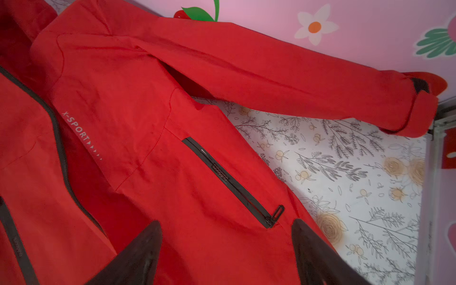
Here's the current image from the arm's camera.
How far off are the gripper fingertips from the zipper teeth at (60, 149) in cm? Around 28.3cm.
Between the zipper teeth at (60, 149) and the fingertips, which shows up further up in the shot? The zipper teeth at (60, 149).
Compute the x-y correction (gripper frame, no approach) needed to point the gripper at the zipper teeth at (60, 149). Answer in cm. Left: 24.5cm; down: 2.9cm.
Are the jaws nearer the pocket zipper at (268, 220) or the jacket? The pocket zipper.
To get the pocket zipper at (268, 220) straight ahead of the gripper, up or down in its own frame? Down.
